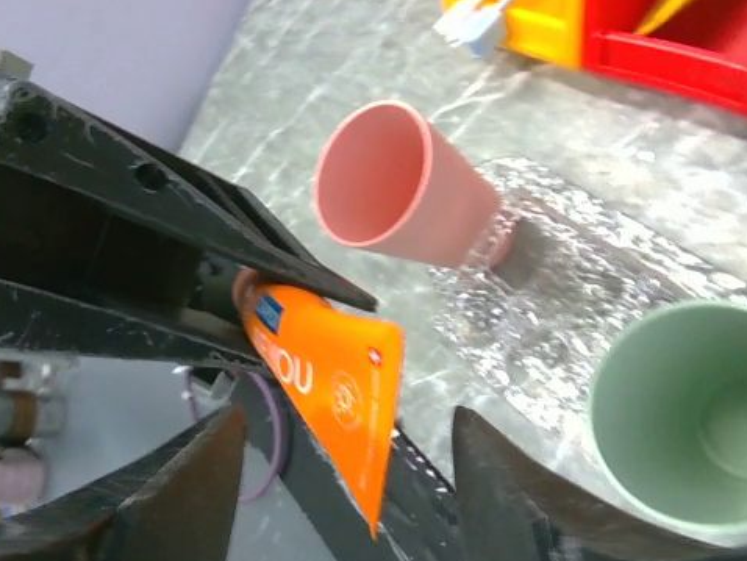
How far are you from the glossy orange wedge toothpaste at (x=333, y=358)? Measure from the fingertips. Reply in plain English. From the fingertips, the distance to the glossy orange wedge toothpaste at (x=333, y=358) comes to 1.7 cm.
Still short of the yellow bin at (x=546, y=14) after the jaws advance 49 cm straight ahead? no
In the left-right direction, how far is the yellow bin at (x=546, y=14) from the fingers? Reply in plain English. The left-right offset of the yellow bin at (x=546, y=14) with respect to the end effector is 11.7 cm right.
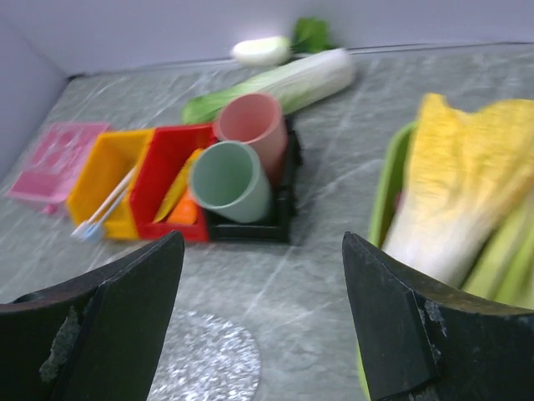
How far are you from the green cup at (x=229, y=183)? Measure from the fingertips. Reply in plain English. From the fingertips, the distance to the green cup at (x=229, y=183) comes to 29.3 cm.
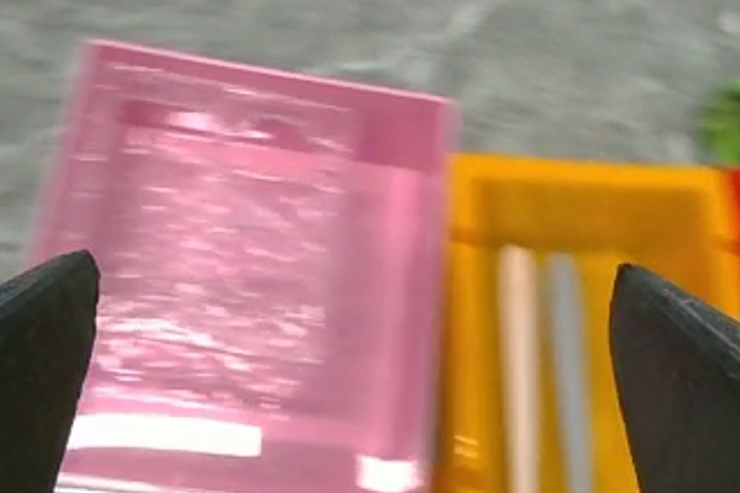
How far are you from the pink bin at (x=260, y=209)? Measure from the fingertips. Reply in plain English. From the fingertips, the distance to the pink bin at (x=260, y=209) comes to 26.8 cm.
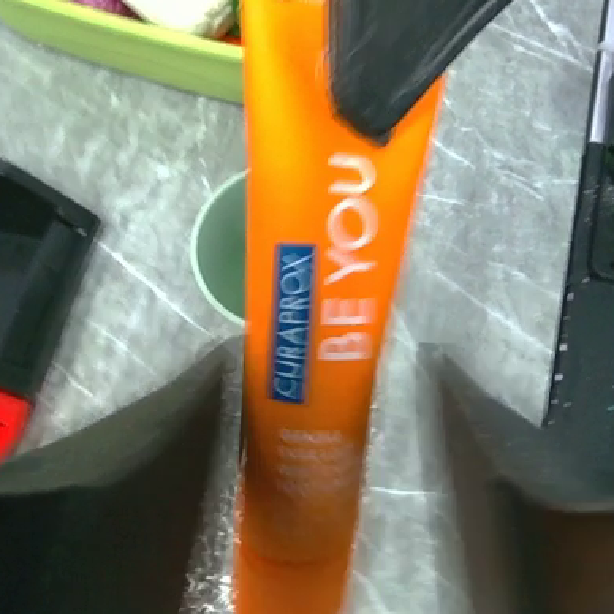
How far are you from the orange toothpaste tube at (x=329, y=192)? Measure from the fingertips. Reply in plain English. From the fingertips, the distance to the orange toothpaste tube at (x=329, y=192) comes to 4.6 cm.
